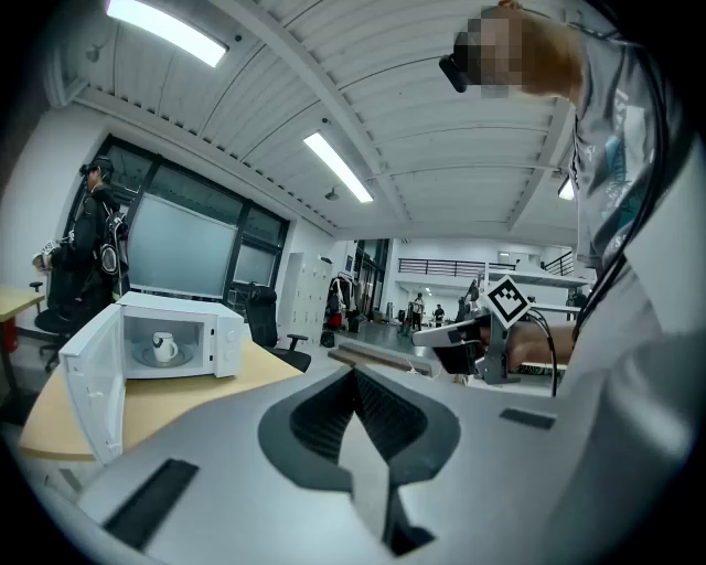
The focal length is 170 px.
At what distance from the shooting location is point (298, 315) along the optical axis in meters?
3.01

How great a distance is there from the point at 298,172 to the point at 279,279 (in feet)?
6.65

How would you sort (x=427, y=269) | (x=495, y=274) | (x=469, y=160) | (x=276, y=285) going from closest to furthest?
(x=469, y=160)
(x=495, y=274)
(x=276, y=285)
(x=427, y=269)

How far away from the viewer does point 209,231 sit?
2127 millimetres

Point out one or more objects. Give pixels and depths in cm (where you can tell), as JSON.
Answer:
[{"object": "open microwave", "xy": [226, 343], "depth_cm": 53.0}, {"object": "cup", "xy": [164, 348]}]

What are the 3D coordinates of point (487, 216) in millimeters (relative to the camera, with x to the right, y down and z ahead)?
(2496, -1244, 2483)

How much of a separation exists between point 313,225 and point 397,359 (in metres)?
3.37

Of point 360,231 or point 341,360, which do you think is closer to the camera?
point 341,360

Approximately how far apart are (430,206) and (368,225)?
1.55 meters

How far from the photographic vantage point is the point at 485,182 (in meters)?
1.74

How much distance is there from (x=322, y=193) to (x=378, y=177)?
128.3cm

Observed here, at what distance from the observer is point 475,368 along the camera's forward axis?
8.28 inches

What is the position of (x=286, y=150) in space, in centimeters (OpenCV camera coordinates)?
(-89.7, -179.7, 180.6)

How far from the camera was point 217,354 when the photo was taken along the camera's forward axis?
1.651 ft

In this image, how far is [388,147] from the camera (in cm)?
161.9

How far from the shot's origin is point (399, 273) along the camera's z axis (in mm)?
5977

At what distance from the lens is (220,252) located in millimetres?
2339

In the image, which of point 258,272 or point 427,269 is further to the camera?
point 427,269
